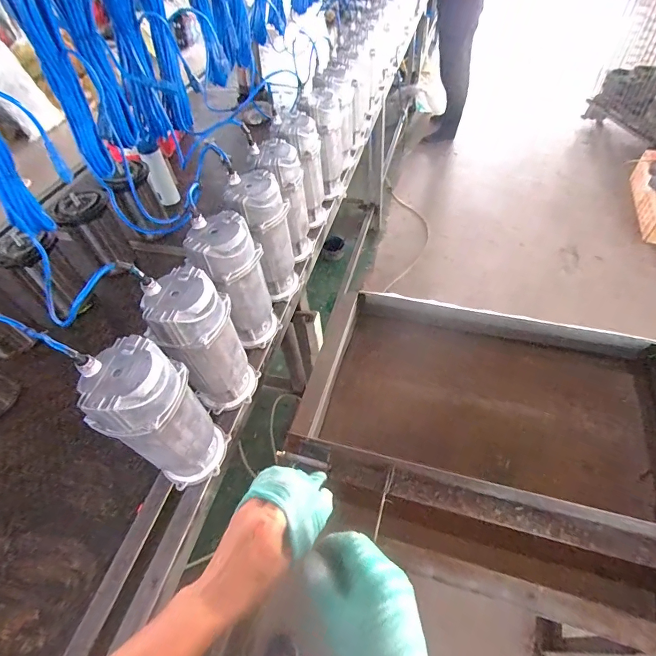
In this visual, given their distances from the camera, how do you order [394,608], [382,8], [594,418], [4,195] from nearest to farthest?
[394,608] → [4,195] → [594,418] → [382,8]

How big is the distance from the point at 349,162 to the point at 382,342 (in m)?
0.751

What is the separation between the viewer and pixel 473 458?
93.4cm

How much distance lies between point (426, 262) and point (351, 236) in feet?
1.606

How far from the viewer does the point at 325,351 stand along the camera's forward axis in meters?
0.905

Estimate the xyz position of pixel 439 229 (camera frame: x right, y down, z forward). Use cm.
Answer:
(71.0, -62.8, 245.9)

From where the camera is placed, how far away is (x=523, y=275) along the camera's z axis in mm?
2155

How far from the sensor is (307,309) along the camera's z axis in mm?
1149

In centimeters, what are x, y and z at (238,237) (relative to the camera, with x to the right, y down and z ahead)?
(-16.7, -16.9, 72.0)

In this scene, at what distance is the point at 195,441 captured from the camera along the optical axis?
646mm

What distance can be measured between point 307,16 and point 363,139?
872 millimetres

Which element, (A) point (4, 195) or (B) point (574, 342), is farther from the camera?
(B) point (574, 342)

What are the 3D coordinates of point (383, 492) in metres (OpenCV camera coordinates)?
(0.100, 0.294, 0.689)

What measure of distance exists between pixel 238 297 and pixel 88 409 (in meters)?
0.350

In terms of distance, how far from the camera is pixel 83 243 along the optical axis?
109.7 cm

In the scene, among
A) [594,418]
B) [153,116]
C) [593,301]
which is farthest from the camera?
[593,301]

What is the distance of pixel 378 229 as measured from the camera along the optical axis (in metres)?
2.377

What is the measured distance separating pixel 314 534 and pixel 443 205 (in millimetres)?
2588

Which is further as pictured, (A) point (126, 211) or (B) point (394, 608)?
(A) point (126, 211)

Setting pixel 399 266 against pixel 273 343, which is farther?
pixel 399 266

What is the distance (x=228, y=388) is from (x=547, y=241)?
7.575 ft

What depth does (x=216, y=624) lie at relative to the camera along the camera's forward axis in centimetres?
35.8

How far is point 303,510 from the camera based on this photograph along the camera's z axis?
1.368 ft
